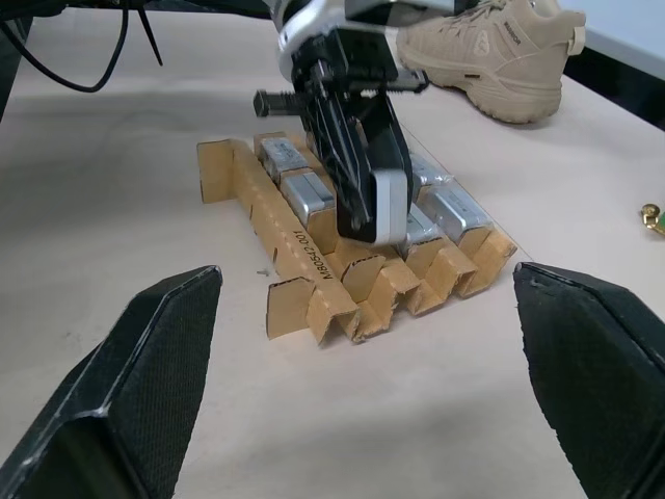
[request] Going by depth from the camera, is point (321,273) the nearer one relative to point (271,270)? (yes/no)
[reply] yes
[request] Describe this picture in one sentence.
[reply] A robot gripper reaches down over a folded brown cardboard holder with silvery blocks in it on a pale table, with a beige shoe behind it and the camera's own dark gripper fingers at the lower edges.
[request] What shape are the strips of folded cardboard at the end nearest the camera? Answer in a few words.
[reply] Zigzag, with angled folds
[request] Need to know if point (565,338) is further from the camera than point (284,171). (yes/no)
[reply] no
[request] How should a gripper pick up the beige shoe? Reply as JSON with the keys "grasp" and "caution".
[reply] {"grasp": "Close the fingers gently around the heel or the collar of the shoe", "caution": "Avoid catching the laces and keep clear of the other robot arm next to it"}
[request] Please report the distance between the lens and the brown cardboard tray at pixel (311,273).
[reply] 23.2 cm
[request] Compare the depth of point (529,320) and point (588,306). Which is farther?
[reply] point (529,320)
